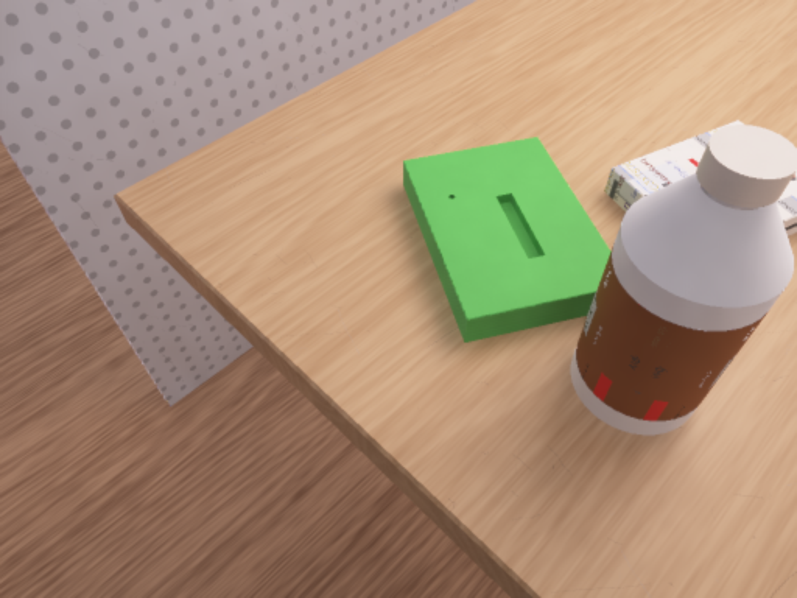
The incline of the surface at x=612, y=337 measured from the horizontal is 90°.
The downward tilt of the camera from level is 51°.
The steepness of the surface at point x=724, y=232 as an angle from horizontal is 56°.
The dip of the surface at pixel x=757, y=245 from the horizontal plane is 56°.
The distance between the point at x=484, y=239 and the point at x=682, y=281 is 15.2 cm.
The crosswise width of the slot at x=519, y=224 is 1.1 cm.
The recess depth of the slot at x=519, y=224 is 0.7 cm.
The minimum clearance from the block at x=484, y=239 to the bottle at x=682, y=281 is 1.2 cm.
